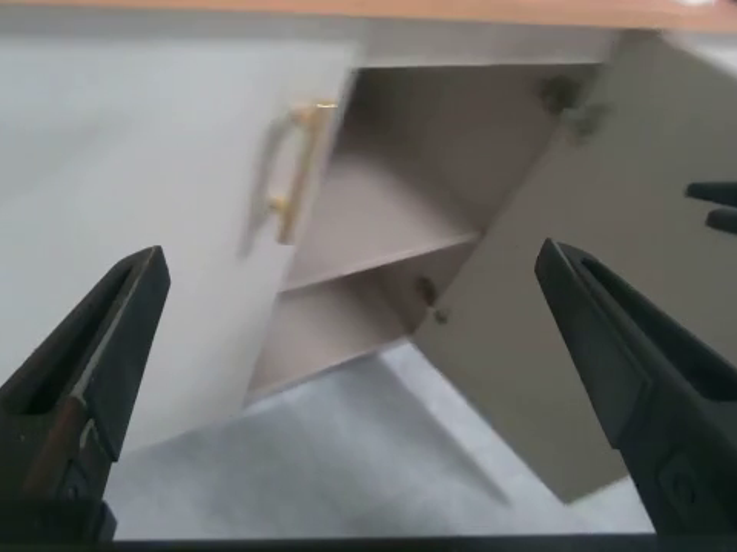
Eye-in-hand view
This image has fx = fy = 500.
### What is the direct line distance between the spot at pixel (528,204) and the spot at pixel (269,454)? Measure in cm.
57.6cm.

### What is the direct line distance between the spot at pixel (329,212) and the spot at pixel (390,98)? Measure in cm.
31.3cm.

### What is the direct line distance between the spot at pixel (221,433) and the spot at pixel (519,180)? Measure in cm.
62.1cm.

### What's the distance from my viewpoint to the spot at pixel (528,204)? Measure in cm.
74.1cm.

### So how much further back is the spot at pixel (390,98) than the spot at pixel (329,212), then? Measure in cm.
20.0cm.

